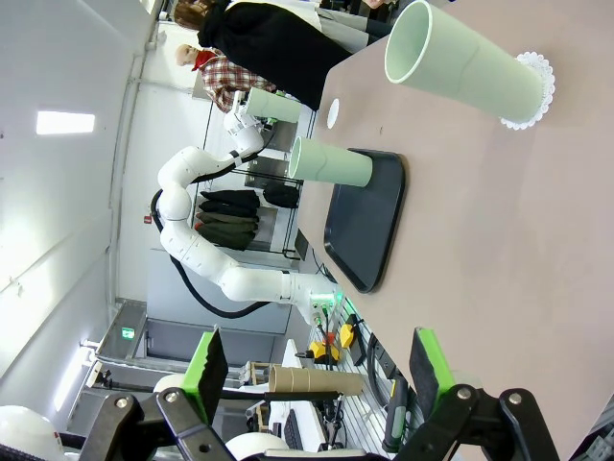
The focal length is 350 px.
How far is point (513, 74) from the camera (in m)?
0.266
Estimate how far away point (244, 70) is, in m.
2.153
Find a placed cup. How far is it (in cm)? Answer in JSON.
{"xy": [317, 160], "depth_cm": 65.0}
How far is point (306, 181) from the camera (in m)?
1.230
